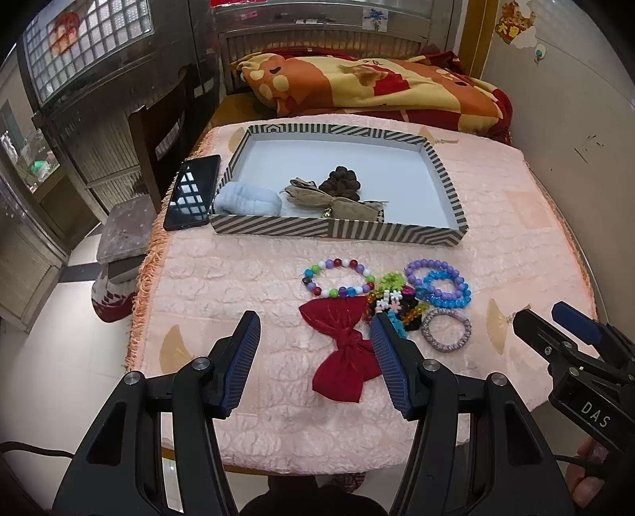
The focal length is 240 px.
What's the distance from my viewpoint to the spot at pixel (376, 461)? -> 165 millimetres
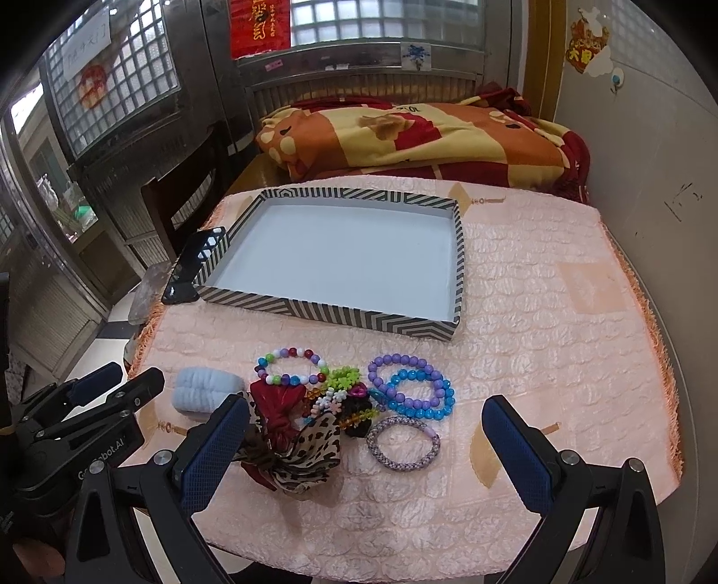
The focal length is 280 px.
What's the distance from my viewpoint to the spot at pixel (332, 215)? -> 415 millimetres
